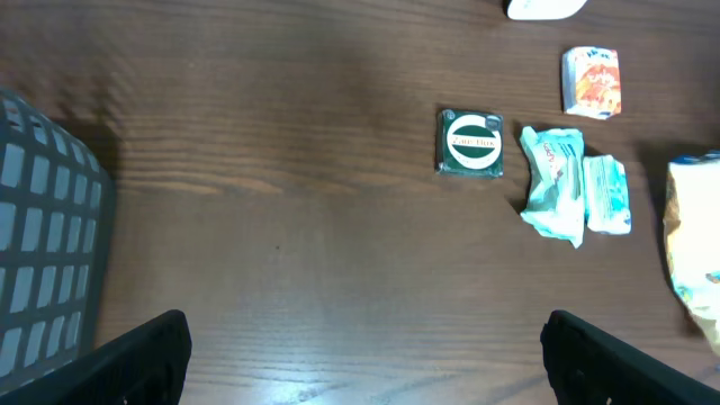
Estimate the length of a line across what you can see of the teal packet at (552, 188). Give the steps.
Real size ≈ 11.1 cm
Edges: (552, 129), (552, 236)
Apparent size = 236 − 129 = 107 px
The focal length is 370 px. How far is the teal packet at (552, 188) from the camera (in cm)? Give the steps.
Distance = focal length × real size / apparent size = 370 × 11.1 / 107 = 38.4 cm
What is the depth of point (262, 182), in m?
0.36
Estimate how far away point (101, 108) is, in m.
0.36
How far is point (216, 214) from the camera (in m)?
0.35
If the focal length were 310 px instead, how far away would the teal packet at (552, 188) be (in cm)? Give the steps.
Distance = focal length × real size / apparent size = 310 × 11.1 / 107 = 32.2 cm
